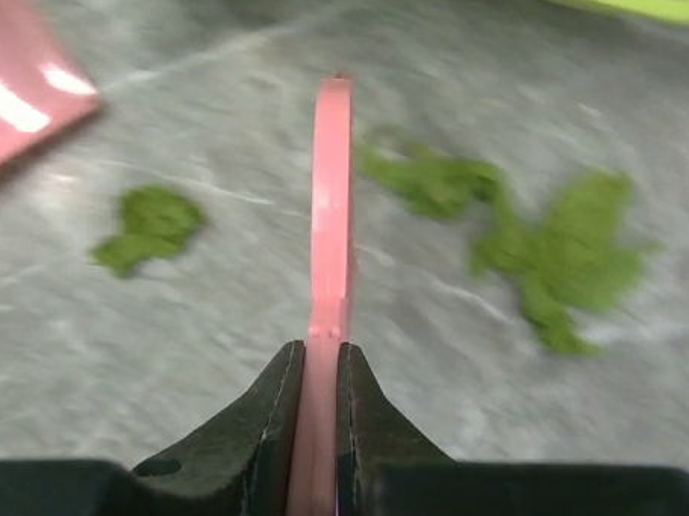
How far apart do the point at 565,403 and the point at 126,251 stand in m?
0.271

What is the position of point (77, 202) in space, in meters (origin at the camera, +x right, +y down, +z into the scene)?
(-0.145, -0.030, 0.323)

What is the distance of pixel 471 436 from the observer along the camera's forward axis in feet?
1.166

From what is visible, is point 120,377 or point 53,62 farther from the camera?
point 120,377

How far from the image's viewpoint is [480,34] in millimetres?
327

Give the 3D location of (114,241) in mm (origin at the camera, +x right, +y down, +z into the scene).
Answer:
(-126, -9, 324)

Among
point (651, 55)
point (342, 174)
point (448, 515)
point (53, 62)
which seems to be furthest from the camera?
point (651, 55)

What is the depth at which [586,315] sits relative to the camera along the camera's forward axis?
13.80 inches

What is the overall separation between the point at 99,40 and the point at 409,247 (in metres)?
0.199

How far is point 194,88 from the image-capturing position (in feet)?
1.050

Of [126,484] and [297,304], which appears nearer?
[126,484]

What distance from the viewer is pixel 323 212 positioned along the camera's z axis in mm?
158

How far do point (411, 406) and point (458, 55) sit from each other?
0.201 metres

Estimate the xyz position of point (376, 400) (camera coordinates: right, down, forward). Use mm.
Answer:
(6, 25, 102)

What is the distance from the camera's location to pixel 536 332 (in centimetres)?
35.0

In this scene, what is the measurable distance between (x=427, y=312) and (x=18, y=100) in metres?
0.249

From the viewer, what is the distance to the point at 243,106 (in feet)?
1.060

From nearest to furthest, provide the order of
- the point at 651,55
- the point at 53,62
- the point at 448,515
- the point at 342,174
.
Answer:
the point at 448,515 → the point at 342,174 → the point at 53,62 → the point at 651,55

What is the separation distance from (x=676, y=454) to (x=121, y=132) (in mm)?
382

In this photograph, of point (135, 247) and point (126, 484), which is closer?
point (126, 484)

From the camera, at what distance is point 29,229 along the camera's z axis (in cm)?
32.3

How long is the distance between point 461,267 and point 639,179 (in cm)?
11.5

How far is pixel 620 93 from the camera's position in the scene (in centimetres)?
33.6
